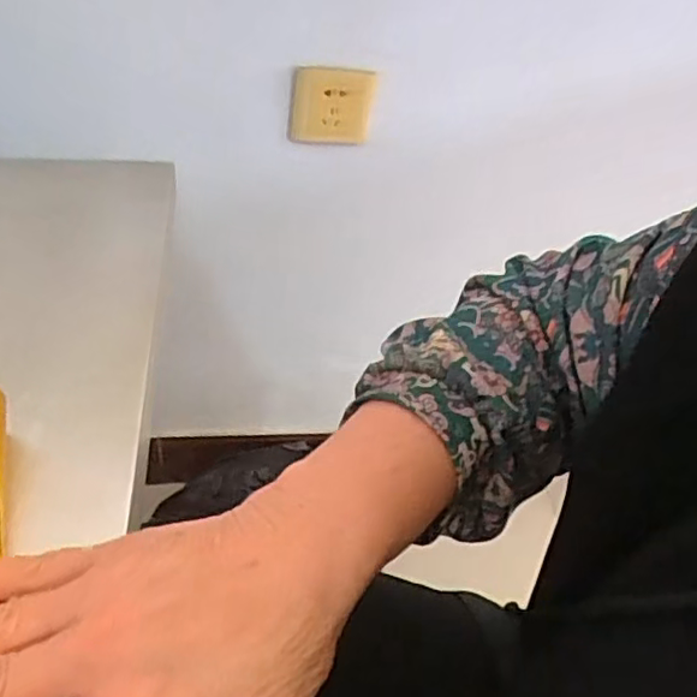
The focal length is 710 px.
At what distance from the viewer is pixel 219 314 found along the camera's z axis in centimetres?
100.6

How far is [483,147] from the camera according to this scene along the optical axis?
0.855 meters

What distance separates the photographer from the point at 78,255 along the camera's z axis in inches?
16.85

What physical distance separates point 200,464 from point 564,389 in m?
0.898

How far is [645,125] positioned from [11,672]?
0.859 metres

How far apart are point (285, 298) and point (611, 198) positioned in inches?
18.18

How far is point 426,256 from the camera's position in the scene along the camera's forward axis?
1007 mm

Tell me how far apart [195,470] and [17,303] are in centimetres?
80.2

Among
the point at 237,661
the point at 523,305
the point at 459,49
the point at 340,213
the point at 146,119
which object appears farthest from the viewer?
the point at 340,213

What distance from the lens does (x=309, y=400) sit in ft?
3.670

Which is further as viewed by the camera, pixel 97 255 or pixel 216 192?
pixel 216 192

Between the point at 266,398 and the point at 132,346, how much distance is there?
0.726 meters

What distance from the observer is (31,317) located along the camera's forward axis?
1.287ft

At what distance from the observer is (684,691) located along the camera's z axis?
1.359ft

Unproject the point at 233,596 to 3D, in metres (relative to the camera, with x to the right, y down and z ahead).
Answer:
(-0.040, 0.087, 0.253)

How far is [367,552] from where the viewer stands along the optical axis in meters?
0.279

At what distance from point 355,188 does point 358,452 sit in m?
0.641

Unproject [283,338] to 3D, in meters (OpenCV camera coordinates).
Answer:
(-0.097, -0.016, 1.053)

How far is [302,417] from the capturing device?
1146 millimetres

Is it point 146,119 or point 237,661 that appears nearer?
point 237,661

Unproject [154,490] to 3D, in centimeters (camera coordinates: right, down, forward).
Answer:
(-31.5, 23.0, 115.3)

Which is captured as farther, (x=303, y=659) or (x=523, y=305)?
(x=523, y=305)

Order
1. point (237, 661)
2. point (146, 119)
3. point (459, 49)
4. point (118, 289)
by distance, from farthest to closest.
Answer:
point (146, 119) > point (459, 49) > point (118, 289) > point (237, 661)
